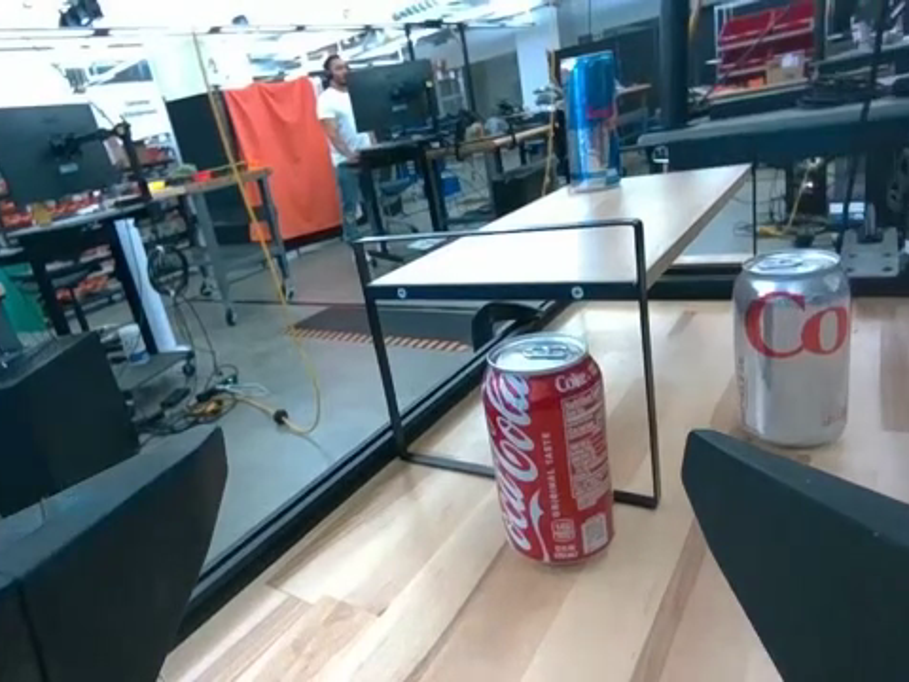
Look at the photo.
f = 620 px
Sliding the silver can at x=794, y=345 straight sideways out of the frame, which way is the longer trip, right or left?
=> left
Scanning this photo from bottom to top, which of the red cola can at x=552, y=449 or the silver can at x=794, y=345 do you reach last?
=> the silver can
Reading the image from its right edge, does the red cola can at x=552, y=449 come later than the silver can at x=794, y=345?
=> yes
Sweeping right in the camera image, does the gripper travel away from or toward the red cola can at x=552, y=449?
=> toward
